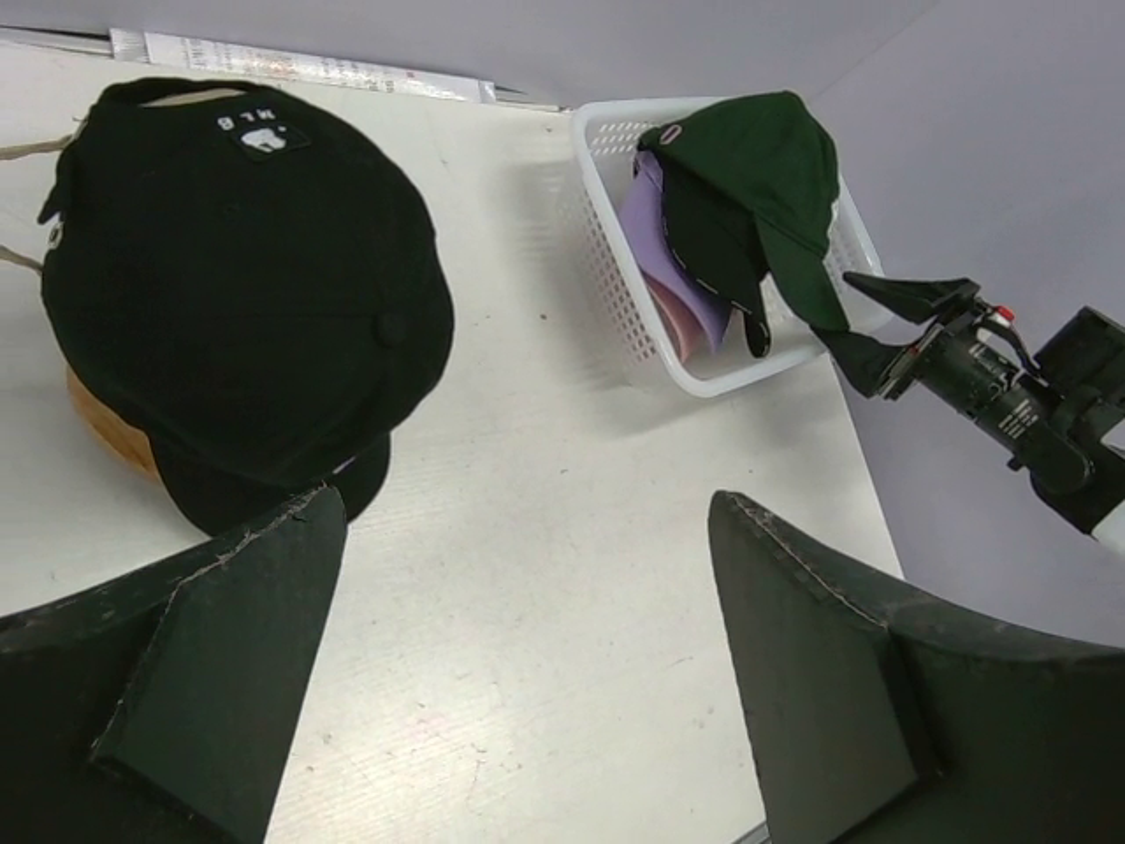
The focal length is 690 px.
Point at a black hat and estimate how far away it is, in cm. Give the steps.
Pixel: (248, 294)
Endpoints: (51, 322), (442, 275)
Apparent span = √((442 − 51)² + (322 − 275)²) = 394 px
True span ≈ 16.3 cm
Distance from the camera = focal length × true span ÷ apparent span = 690 × 16.3 ÷ 394 = 28.5 cm
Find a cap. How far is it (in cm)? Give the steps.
Pixel: (751, 174)
Endpoints: (731, 98), (760, 311)
Apparent span = √((760 − 731)² + (311 − 98)²) = 215 px
True span ≈ 19.2 cm
Distance from the camera = focal length × true span ÷ apparent span = 690 × 19.2 ÷ 215 = 61.6 cm
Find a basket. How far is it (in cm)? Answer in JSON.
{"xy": [607, 130], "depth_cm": 60.7}
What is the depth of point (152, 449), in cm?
38.0
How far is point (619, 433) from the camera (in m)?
0.636
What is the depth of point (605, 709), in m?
0.556
